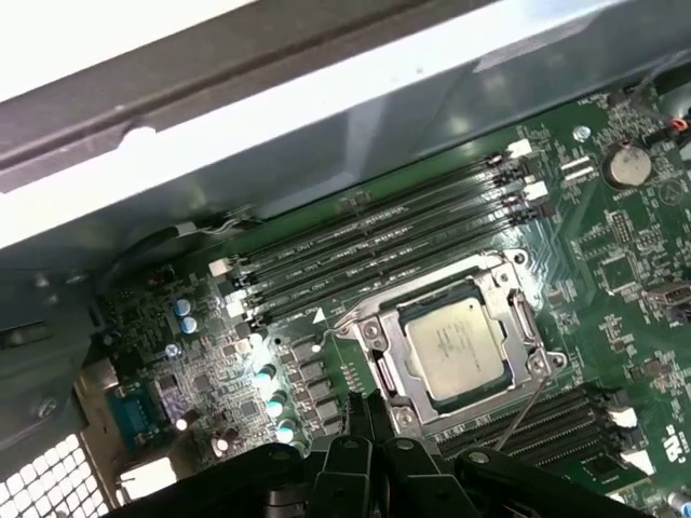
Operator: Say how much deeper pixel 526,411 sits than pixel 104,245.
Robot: Pixel 526,411 is 76mm farther back.
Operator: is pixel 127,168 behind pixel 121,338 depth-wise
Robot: Nope
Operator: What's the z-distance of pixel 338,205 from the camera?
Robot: The depth is 209mm.
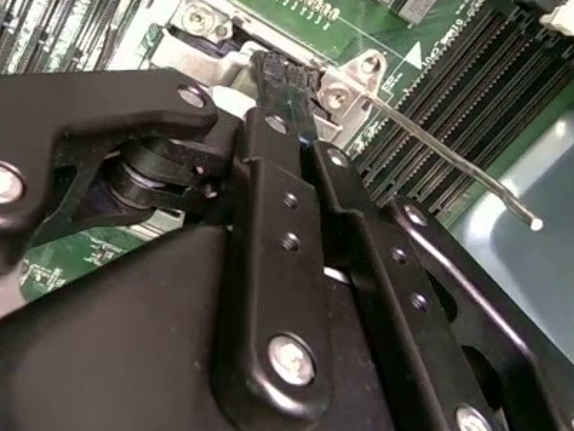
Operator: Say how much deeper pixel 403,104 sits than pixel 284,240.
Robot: Pixel 403,104 is 86mm farther back.
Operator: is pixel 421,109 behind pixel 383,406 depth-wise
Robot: Yep
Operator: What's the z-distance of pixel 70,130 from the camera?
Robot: The depth is 85mm.
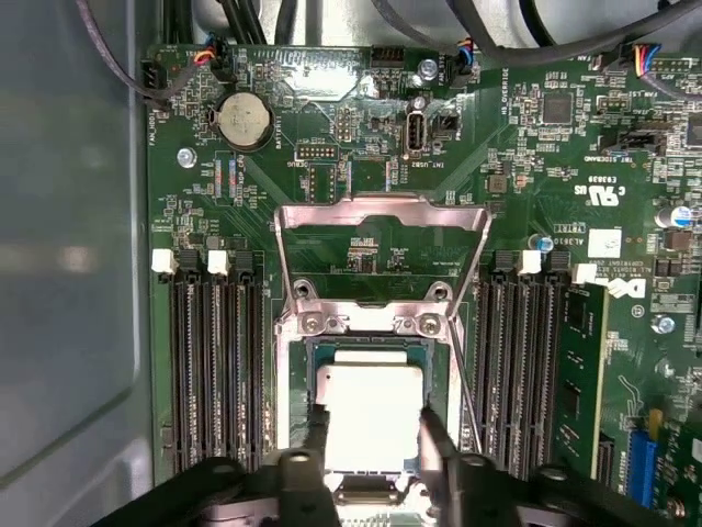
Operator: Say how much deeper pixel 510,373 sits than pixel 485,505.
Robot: Pixel 510,373 is 88mm farther back.
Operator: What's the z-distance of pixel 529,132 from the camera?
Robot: The depth is 172mm.
